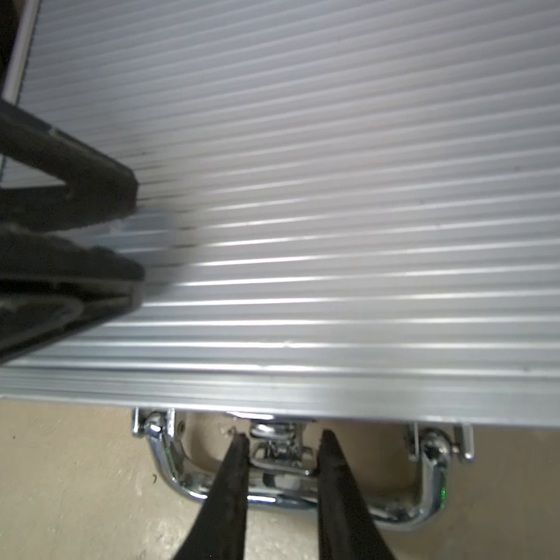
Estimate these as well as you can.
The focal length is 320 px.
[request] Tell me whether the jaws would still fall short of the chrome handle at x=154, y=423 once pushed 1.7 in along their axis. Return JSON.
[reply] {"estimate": false}
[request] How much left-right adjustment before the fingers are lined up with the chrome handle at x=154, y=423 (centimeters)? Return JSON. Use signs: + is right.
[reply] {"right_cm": -5}
